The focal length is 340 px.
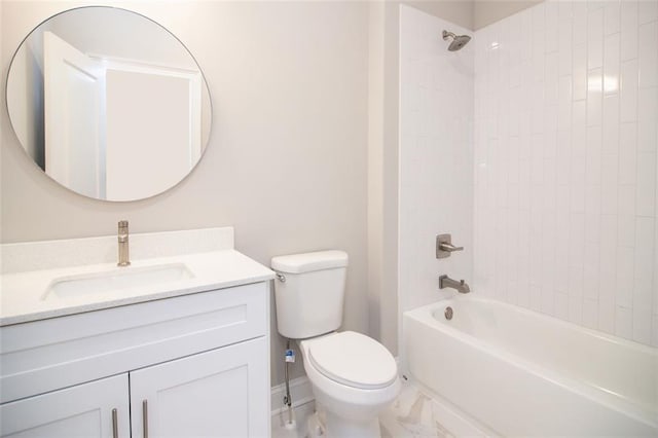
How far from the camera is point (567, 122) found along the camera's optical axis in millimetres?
1806

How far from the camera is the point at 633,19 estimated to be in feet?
5.11

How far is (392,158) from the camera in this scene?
1.92m

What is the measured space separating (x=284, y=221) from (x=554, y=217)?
1.48 meters

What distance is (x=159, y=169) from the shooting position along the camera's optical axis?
1.43 meters

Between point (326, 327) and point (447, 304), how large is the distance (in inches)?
34.8

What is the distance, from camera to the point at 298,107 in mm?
1754

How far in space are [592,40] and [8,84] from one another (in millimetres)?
2506

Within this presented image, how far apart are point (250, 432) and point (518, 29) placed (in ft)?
8.05

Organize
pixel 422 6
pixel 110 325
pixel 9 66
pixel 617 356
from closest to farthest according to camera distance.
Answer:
pixel 110 325 → pixel 9 66 → pixel 617 356 → pixel 422 6

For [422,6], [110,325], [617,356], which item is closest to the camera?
[110,325]

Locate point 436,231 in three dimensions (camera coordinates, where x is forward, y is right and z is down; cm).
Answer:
(212, 67, 8)

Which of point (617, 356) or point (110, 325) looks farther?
point (617, 356)

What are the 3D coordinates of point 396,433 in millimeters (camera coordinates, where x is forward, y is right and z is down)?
(1624, 322, 1024)

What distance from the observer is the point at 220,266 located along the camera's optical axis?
1.27 meters

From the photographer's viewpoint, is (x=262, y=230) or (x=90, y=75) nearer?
(x=90, y=75)

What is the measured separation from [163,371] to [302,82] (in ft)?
4.67

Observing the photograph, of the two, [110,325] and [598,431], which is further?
[598,431]

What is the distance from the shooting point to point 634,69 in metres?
1.56

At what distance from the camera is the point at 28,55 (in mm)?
1189

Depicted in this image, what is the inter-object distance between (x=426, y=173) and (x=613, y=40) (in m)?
1.05

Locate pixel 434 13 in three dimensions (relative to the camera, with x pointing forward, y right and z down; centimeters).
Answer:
(204, 63, -123)

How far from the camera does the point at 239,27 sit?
1.57 m
